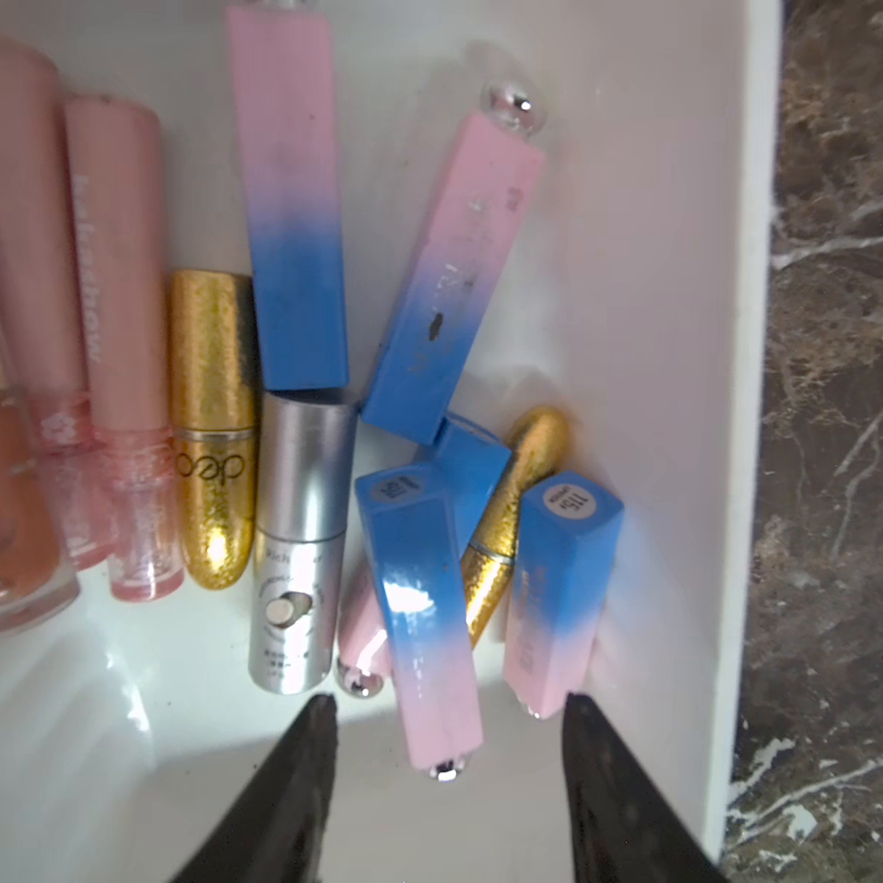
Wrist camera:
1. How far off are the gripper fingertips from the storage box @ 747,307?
8.7 centimeters
